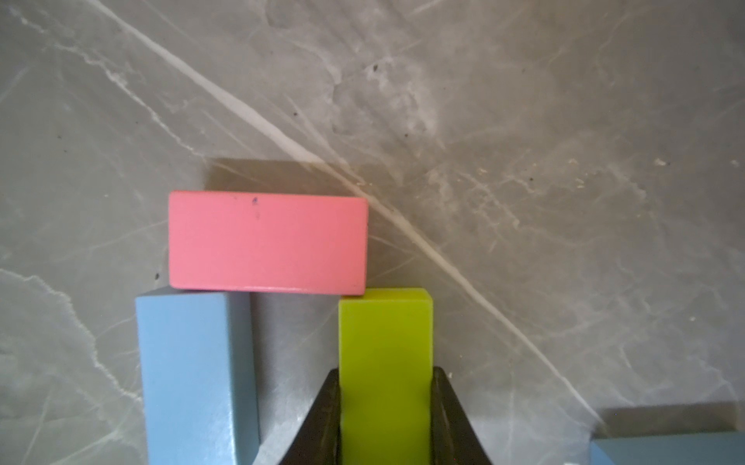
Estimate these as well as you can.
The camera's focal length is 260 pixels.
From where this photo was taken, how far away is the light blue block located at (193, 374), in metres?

~0.083 m

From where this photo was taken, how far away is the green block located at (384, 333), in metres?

~0.079 m

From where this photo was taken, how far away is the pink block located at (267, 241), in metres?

~0.080 m

